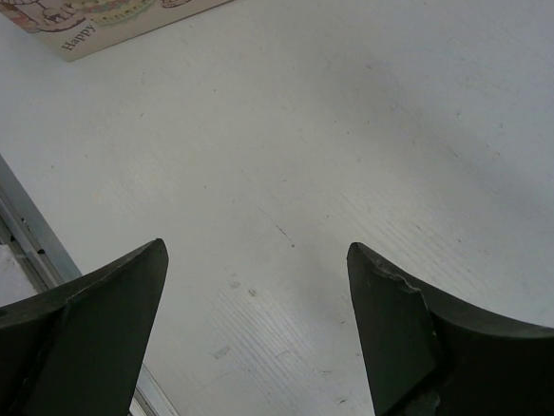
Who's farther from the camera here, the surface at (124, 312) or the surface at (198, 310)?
The surface at (198, 310).
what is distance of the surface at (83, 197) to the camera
337 mm.
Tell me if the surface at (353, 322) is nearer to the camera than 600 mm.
Yes.
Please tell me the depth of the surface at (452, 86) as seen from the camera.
283 mm.
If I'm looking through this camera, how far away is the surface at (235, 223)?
301 mm.
